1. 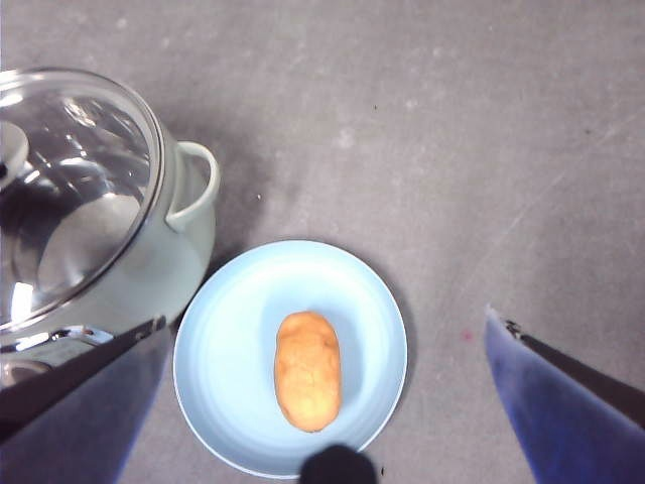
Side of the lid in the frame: left.
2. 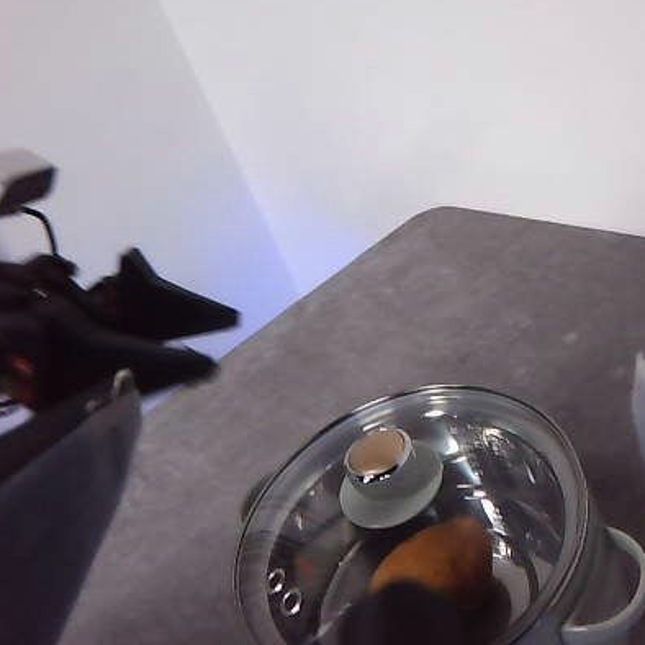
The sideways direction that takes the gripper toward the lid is right.
